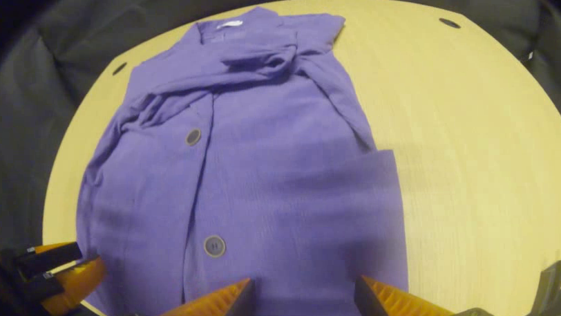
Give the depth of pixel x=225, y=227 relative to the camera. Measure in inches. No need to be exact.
7 in
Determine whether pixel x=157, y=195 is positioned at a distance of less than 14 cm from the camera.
no
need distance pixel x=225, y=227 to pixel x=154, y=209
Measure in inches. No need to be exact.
3 in
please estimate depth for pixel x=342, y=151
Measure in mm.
190 mm
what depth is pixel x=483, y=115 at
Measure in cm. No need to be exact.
19 cm
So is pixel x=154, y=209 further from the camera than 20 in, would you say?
no
